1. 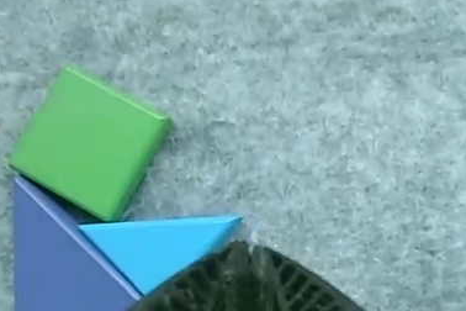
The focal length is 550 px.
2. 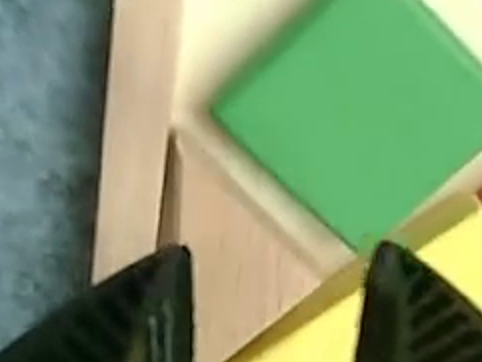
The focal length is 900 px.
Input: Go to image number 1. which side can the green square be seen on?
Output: left
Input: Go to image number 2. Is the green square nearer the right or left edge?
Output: right
